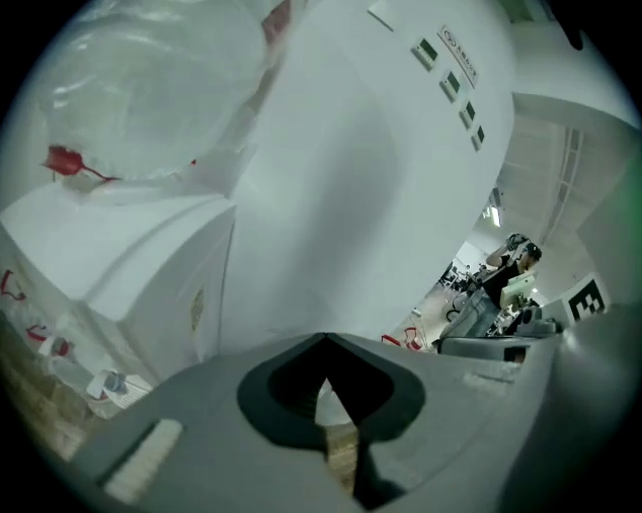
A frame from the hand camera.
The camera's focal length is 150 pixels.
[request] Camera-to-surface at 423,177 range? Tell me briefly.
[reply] It's roughly 37.1 cm from the lens.
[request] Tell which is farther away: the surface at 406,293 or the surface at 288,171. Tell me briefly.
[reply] I'd go with the surface at 406,293.
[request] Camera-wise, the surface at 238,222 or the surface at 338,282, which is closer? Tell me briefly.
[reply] The closer one is the surface at 238,222.
